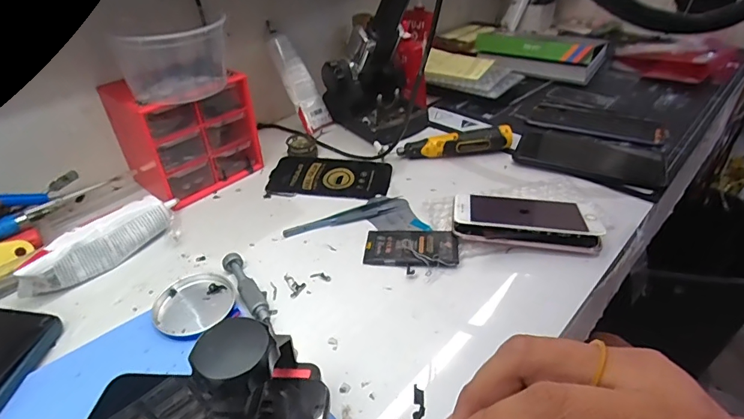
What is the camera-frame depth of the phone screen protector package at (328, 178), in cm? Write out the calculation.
Edge pixels: (269, 174), (390, 181)
True size across the view ≈ 14.6 cm
Apparent size = sqrt((390 - 269)^2 + (181 - 174)^2) = 121 px
Focal length ≈ 450 px
Depth = focal length * true size / apparent size = 450 * 14.6 / 121 = 54.3 cm
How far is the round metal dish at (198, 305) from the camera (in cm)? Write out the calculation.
Edge pixels: (156, 329), (229, 280)
True size across the view ≈ 7.3 cm
Apparent size = sqrt((229 - 156)^2 + (329 - 280)^2) = 88 px
Depth = focal length * true size / apparent size = 450 * 7.3 / 88 = 37.3 cm
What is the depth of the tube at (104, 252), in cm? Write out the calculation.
Edge pixels: (13, 275), (176, 201)
True size across the view ≈ 17.0 cm
Apparent size = sqrt((176 - 13)^2 + (275 - 201)^2) = 179 px
Depth = focal length * true size / apparent size = 450 * 17.0 / 179 = 42.7 cm
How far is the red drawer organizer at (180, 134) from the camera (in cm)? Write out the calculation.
Edge pixels: (120, 149), (255, 117)
True size across the view ≈ 16.0 cm
Apparent size = sqrt((255 - 120)^2 + (149 - 117)^2) = 139 px
Depth = focal length * true size / apparent size = 450 * 16.0 / 139 = 51.8 cm
